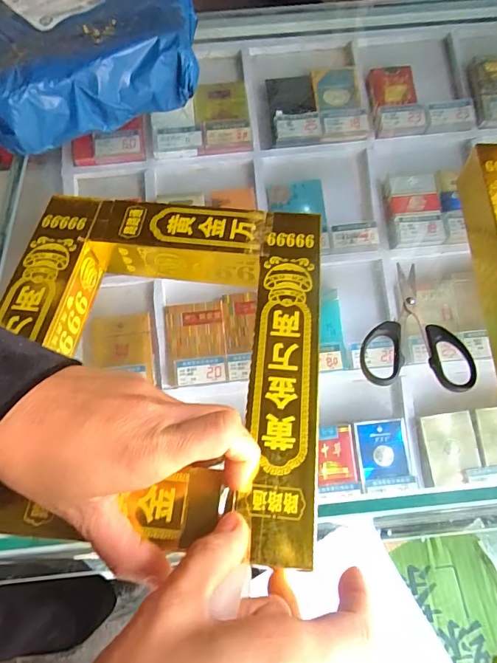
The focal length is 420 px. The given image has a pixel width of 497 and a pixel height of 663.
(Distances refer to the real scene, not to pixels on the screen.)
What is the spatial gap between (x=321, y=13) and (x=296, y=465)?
533mm

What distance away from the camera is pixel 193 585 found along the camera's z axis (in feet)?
0.545

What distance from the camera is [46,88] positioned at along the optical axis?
372 mm

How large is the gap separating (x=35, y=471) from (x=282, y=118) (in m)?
0.446

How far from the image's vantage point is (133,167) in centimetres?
50.2

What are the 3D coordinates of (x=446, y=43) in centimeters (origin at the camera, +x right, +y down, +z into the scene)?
(24.4, -35.4, 51.1)

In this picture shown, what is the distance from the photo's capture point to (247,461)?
209mm

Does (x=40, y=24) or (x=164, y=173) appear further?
(x=164, y=173)

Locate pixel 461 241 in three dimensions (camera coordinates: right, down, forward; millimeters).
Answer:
(240, -101, 468)

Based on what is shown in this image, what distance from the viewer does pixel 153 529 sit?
215 millimetres

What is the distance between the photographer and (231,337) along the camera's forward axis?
468mm

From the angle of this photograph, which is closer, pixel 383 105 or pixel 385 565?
pixel 385 565

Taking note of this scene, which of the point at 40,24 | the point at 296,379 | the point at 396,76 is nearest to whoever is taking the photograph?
the point at 296,379

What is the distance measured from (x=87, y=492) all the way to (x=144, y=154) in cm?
42.3

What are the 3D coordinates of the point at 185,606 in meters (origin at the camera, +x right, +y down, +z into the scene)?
(-0.024, 0.104, 0.157)

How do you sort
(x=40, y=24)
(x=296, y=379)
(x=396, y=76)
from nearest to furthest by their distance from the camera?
(x=296, y=379), (x=40, y=24), (x=396, y=76)

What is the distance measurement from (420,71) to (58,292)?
52.9 centimetres

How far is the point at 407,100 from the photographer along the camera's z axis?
0.478 metres

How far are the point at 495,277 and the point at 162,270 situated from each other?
0.374 metres

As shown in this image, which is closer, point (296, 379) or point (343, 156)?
point (296, 379)

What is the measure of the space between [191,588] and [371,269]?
0.404m

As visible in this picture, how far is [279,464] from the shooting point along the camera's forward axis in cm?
22.8

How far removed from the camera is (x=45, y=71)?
369 mm
